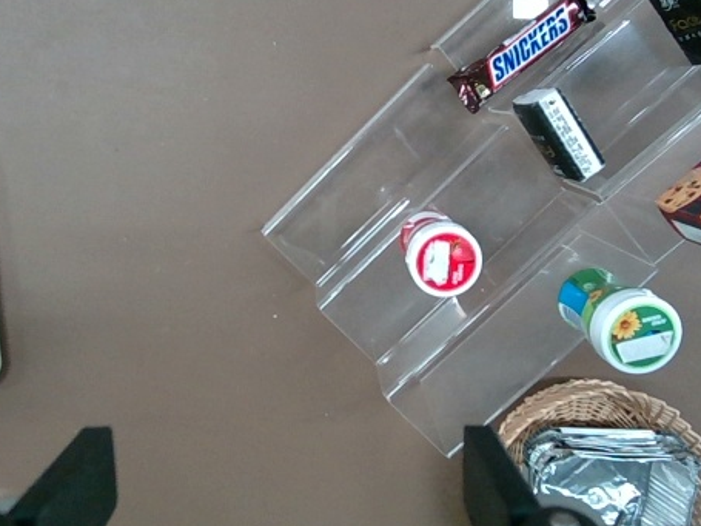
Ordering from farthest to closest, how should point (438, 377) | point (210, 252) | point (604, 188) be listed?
point (210, 252) > point (438, 377) > point (604, 188)

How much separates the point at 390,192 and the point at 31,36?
1.206ft

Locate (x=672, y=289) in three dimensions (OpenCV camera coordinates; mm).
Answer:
(319, 25, 624)

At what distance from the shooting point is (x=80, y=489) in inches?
4.78

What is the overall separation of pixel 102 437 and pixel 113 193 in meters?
0.499

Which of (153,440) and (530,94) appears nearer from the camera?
(530,94)

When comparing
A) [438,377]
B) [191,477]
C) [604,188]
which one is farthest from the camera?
[191,477]

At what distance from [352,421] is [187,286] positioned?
221 mm

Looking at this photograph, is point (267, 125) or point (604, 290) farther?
point (267, 125)

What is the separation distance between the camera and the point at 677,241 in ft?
1.719

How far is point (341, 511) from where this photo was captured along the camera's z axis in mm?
674

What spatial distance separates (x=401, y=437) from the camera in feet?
2.159

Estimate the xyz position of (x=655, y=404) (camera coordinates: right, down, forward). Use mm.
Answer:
(290, 134, 607)

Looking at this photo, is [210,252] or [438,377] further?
[210,252]

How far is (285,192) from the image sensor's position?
592mm

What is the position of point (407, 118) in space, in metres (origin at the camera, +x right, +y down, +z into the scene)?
(0.054, -0.138, 0.575)

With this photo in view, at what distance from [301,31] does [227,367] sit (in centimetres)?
34.1

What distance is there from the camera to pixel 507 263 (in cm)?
60.0

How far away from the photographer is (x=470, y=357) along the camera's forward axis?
0.543 meters

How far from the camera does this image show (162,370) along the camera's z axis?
0.631m

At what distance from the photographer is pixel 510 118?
1.840 ft

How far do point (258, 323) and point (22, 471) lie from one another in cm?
30.8

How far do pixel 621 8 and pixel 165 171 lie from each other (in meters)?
0.447
